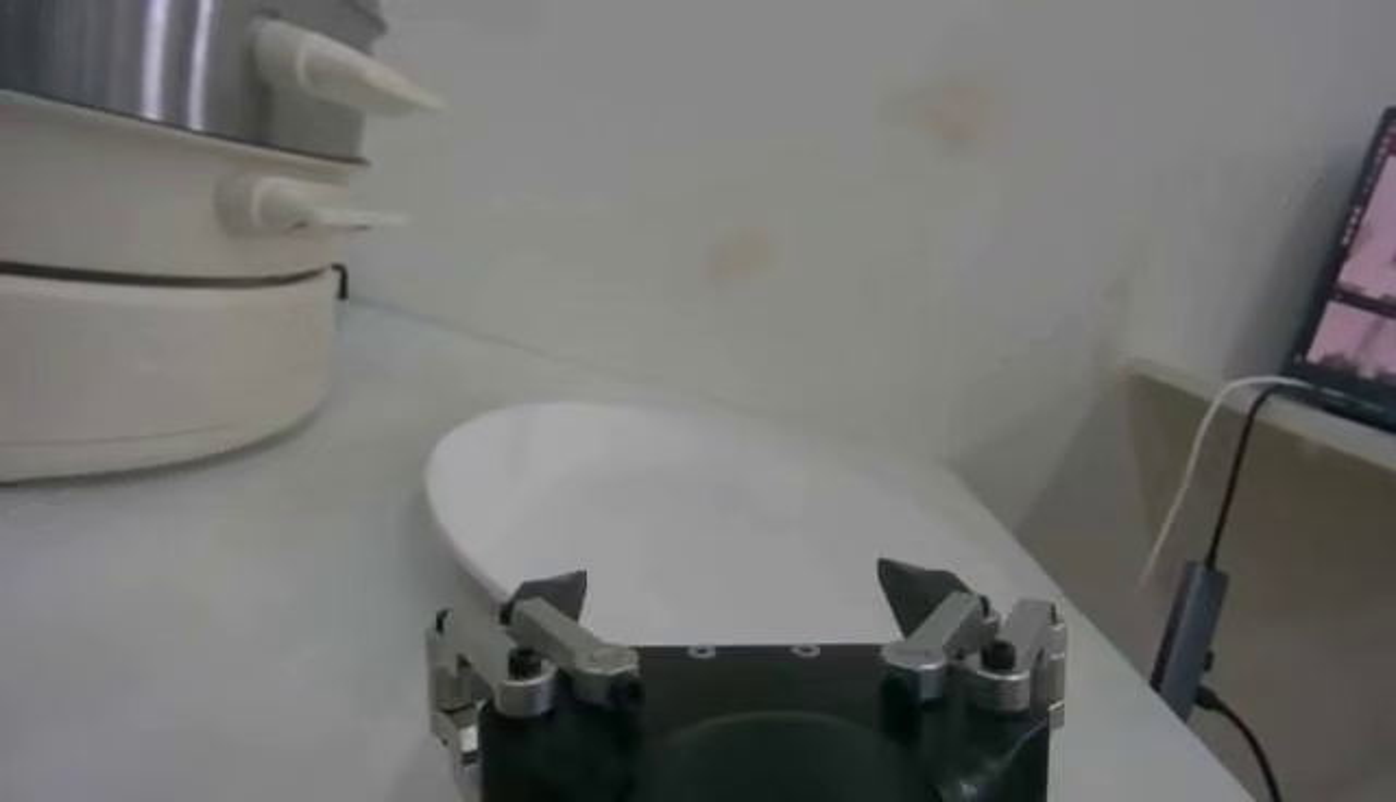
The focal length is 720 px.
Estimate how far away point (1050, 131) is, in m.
0.659
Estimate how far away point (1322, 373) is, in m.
0.646
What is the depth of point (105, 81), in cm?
25.1
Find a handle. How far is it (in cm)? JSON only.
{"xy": [313, 66], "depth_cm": 28.8}
